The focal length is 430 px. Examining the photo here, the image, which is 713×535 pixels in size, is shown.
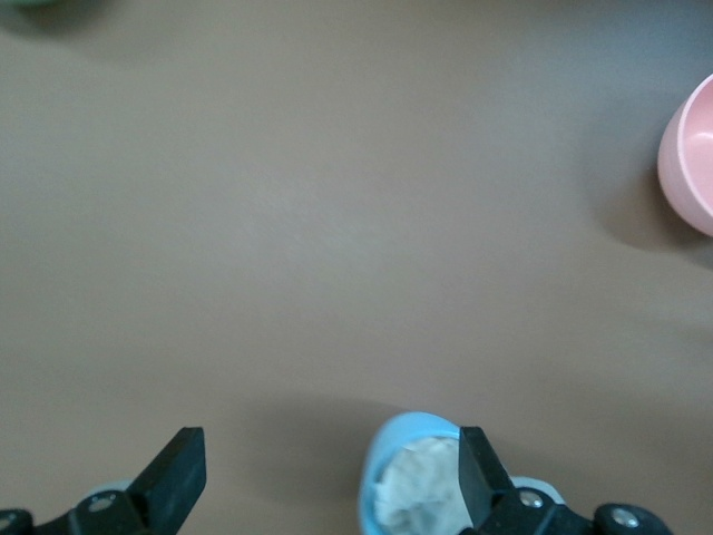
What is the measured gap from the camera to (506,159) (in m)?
0.347

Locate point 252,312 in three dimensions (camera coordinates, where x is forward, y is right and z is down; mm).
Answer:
(333, -83, 31)

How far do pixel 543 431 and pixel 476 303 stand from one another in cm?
10.9

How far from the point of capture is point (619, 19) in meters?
0.359

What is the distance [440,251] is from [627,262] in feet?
0.488

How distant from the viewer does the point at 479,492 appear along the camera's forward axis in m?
0.121

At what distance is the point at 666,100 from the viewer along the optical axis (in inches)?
13.87

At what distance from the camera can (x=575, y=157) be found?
1.138ft

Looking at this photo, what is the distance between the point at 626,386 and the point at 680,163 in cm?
16.6

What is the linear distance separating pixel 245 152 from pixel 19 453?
28.5cm

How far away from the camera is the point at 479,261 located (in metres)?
0.338

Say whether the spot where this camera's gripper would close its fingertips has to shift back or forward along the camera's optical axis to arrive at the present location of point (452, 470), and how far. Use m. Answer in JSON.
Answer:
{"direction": "forward", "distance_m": 0.079}

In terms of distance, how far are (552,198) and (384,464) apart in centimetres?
24.0

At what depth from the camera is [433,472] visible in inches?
9.60

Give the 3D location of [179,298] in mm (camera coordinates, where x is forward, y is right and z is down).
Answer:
(334, -140, 20)

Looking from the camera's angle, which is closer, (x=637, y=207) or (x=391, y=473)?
(x=391, y=473)

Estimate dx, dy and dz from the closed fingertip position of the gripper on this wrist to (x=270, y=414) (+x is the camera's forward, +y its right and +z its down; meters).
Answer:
(0.162, -0.058, 0.045)

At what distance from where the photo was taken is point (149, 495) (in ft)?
0.374

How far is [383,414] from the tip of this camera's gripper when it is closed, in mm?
171

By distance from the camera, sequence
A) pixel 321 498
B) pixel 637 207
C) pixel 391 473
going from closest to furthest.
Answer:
1. pixel 391 473
2. pixel 321 498
3. pixel 637 207

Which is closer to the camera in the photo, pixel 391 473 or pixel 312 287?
pixel 391 473

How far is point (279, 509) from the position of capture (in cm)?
31.9

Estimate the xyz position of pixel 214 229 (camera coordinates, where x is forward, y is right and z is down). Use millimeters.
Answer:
(340, -115, -34)

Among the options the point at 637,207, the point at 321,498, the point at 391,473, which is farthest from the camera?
the point at 637,207

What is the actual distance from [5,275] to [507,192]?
0.401m

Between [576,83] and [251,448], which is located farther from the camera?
[576,83]

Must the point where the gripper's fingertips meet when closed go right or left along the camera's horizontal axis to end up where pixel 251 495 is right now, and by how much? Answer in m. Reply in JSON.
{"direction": "left", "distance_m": 0.071}
